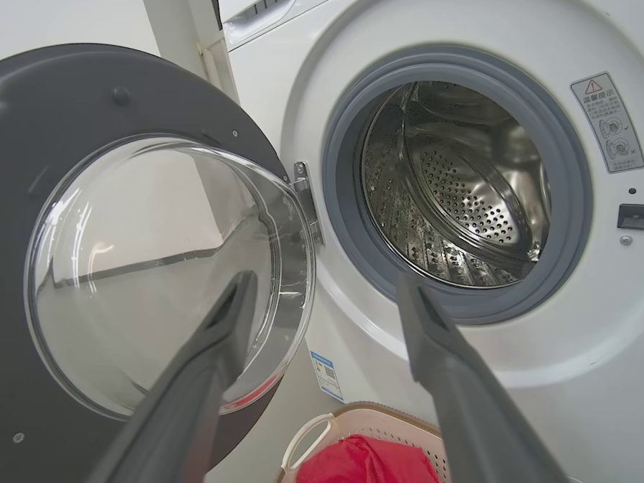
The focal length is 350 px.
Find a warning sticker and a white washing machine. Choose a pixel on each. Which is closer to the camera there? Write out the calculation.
Warning sticker: pixel (594, 90), depth: about 26.8 cm
White washing machine: pixel (566, 205), depth: about 30.9 cm
Depths: 26.8 < 30.9
Closer to the camera: warning sticker
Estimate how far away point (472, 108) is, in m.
0.603
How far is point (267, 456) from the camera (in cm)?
64.7
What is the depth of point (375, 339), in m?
0.541
